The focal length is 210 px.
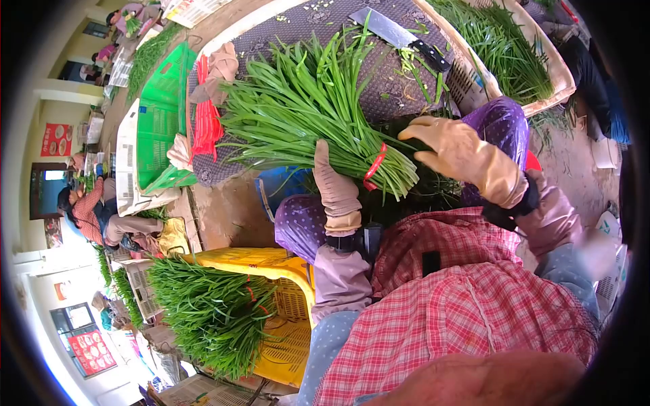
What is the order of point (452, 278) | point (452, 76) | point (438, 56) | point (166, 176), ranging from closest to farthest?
point (452, 278)
point (438, 56)
point (452, 76)
point (166, 176)

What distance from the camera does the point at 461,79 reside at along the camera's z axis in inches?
17.14

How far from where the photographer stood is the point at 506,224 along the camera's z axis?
216mm

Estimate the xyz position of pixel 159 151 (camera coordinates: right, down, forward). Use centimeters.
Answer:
(-88.2, -26.2, 88.9)

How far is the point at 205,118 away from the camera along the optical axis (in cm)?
50.2

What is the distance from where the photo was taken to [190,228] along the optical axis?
111.6 cm

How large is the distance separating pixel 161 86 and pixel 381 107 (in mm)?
1223

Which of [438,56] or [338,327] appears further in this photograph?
[438,56]

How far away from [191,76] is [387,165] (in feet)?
2.380

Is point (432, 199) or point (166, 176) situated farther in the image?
point (166, 176)

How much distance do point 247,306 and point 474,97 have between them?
114.4 centimetres

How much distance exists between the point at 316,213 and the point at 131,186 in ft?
4.790

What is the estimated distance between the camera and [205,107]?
505mm

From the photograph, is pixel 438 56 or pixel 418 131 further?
pixel 438 56

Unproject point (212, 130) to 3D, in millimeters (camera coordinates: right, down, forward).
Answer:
(-285, -183, 491)

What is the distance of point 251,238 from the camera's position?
3.090 feet

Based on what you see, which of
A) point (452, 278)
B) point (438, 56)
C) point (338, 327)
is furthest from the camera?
point (438, 56)

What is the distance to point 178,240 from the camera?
3.778 ft

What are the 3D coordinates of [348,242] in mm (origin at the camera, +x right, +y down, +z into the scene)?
(53, 77, 356)

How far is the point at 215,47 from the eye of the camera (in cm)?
53.9

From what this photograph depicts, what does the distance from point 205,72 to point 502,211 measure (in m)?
0.800

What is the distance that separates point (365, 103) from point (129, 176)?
160.2 centimetres

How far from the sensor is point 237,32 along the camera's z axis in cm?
53.9
